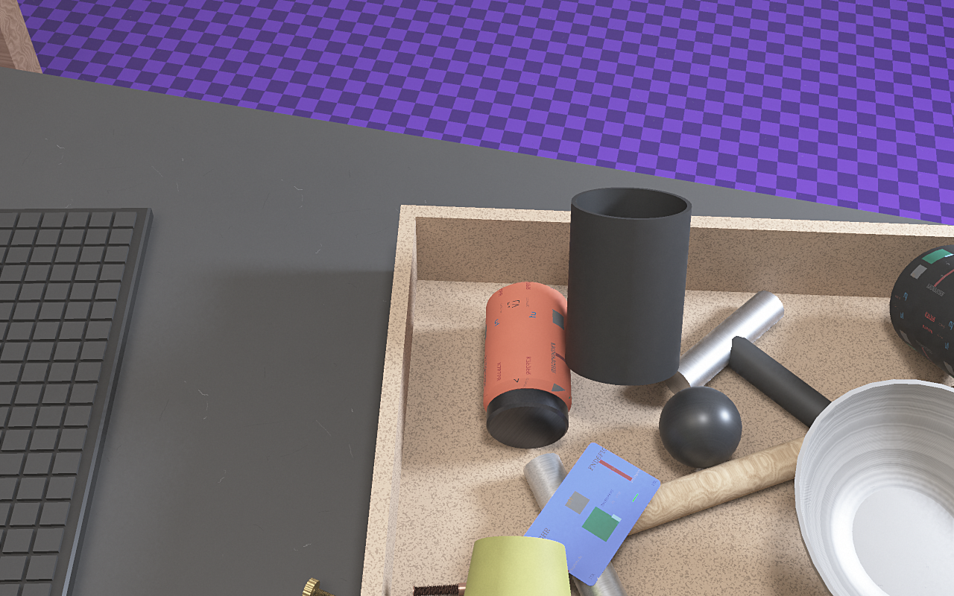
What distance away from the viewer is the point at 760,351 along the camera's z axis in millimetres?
795

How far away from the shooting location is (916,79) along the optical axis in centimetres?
208.1

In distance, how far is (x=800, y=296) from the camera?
2.827ft

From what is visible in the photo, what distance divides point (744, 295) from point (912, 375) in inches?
5.43

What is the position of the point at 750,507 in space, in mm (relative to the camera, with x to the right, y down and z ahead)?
(186, 143, 739)

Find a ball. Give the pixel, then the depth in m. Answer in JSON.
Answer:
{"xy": [700, 427], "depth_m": 0.717}

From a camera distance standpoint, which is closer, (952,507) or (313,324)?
(952,507)

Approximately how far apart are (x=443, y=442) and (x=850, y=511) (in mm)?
274

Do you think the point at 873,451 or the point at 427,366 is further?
the point at 427,366

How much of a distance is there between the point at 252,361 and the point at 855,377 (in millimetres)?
451

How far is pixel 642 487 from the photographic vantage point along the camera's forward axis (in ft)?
2.326

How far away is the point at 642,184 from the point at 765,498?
0.314 metres

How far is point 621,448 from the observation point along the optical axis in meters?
0.767

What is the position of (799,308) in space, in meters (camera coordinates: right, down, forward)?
(0.253, 0.008, 0.854)

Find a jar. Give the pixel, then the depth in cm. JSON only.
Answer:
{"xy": [526, 366], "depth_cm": 73.6}

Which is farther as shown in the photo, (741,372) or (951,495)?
(741,372)

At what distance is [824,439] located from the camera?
66.2 cm

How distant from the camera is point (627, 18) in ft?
7.159

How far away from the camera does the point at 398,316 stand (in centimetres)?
74.7
